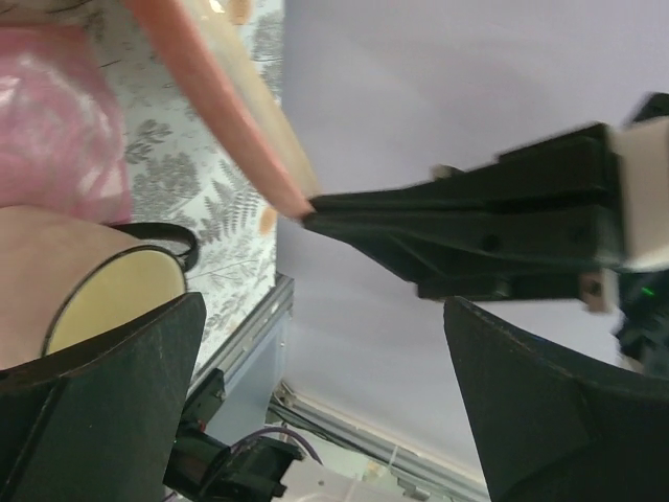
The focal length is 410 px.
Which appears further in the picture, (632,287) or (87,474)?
(632,287)

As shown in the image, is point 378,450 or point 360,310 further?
point 378,450

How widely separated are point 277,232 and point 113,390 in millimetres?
518

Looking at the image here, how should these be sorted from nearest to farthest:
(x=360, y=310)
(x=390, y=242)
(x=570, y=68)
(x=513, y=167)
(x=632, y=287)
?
(x=513, y=167) < (x=390, y=242) < (x=632, y=287) < (x=570, y=68) < (x=360, y=310)

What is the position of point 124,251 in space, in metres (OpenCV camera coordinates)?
(-0.091, -0.001, 0.183)

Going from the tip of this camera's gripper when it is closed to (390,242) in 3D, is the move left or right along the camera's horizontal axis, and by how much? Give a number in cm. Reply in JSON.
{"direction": "right", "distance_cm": 3.3}

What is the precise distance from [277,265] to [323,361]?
0.205 m

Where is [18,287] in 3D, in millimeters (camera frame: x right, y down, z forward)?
(-129, 13, 169)

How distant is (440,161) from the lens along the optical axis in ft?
1.485

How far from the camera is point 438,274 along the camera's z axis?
0.214m

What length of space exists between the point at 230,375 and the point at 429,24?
18.76 inches

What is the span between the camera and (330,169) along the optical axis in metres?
0.511

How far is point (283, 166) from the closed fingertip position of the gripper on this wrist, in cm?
5.7

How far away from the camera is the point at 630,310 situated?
23.9 centimetres

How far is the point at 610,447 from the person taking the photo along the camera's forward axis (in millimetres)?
62

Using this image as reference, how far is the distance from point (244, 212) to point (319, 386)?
0.443m

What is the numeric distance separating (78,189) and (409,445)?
703 millimetres

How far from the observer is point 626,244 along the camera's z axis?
6.45 inches

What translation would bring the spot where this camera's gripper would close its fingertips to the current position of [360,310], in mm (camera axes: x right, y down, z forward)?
(53, 66, 477)

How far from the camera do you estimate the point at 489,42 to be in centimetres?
37.8

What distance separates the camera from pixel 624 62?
1.144 feet

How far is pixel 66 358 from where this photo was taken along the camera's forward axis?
8.6 cm

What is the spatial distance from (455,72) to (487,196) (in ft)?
0.922

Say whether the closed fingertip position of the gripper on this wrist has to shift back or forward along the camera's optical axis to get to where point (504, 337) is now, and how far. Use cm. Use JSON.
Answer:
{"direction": "back", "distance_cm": 4.9}

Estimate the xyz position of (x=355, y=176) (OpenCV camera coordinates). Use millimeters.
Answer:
(36, -96, 502)

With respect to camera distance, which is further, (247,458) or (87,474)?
(247,458)

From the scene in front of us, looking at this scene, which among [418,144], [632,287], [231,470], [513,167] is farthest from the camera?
[418,144]
